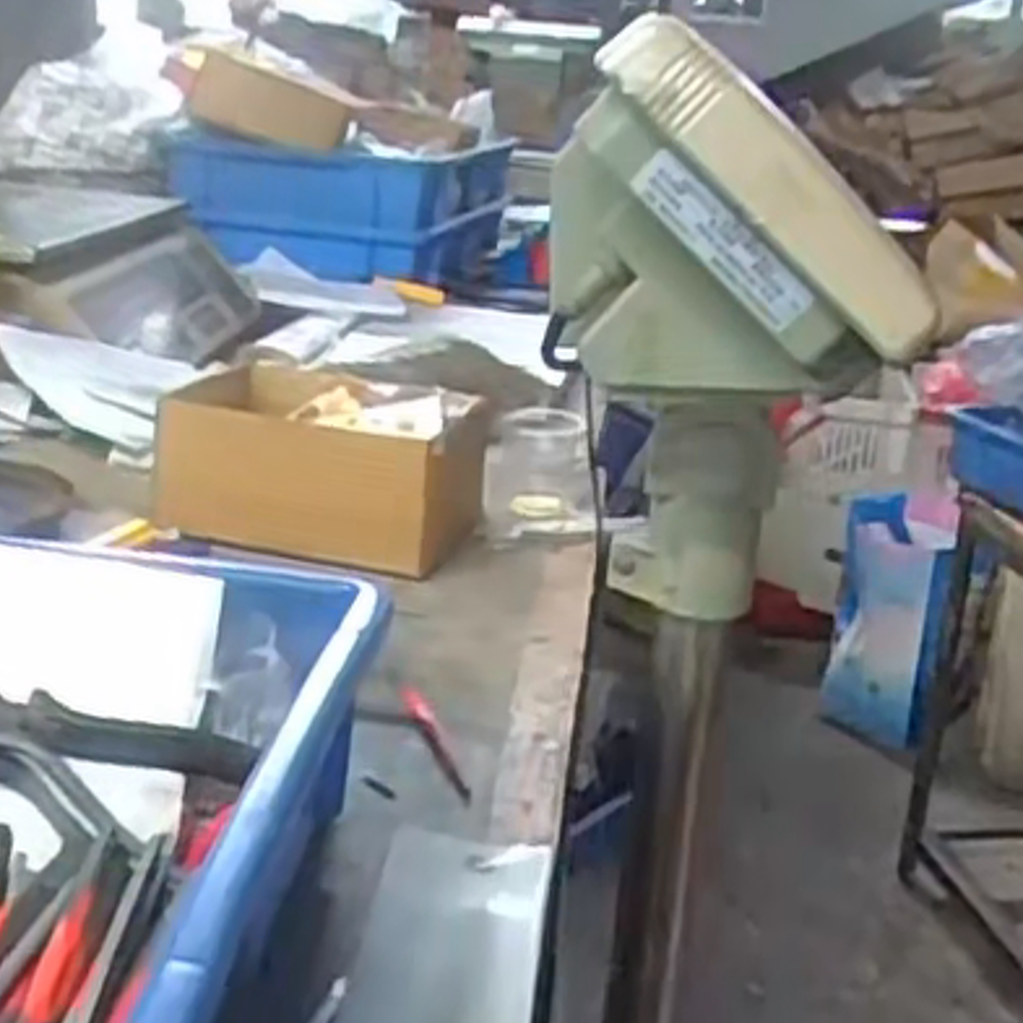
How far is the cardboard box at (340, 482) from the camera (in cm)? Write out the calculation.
Opposite edges: (155, 434), (482, 495)
Real size ≈ 17.4 cm
Apparent size = √((482 − 155)² + (495 − 434)²) = 333 px
Focal length ≈ 1460 px
Distance from the camera = focal length × real size / apparent size = 1460 × 17.4 / 333 = 76.3 cm
